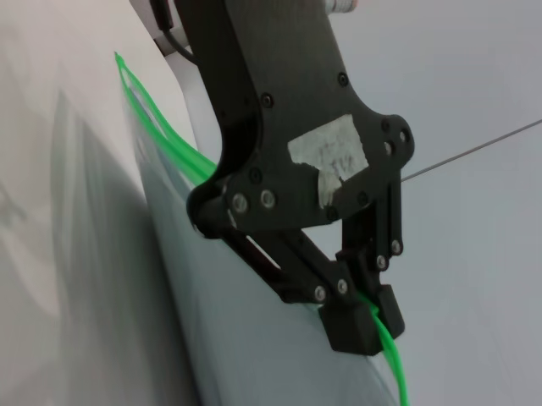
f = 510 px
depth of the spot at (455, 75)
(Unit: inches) roughly 25.1 in
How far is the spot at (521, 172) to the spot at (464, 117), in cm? roughly 9.5 cm
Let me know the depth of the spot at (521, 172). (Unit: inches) roughly 21.8 in
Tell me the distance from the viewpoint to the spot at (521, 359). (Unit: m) roughly 0.468 m
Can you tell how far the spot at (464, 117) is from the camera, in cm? roughly 60.6 cm
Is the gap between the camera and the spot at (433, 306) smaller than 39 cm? no
